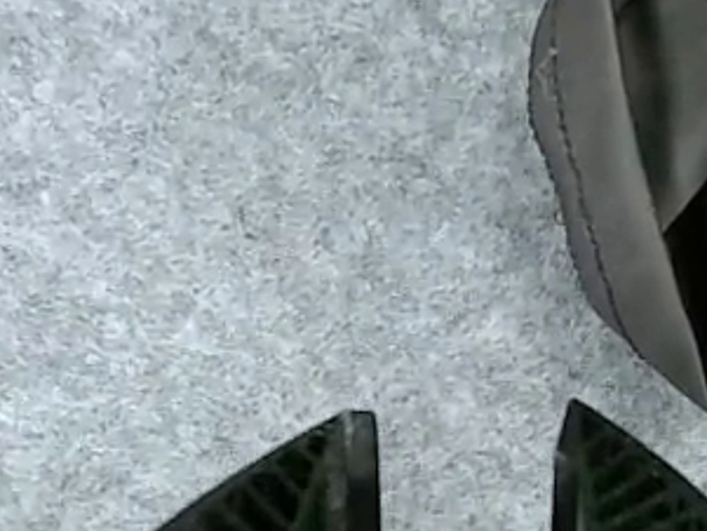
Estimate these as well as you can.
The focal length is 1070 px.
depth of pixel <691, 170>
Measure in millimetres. 161
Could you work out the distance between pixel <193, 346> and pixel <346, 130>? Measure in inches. 2.2
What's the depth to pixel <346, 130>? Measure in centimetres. 21.3
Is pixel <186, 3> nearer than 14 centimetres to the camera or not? no
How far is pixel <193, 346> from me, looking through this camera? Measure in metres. 0.229
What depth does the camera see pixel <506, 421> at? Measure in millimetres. 226
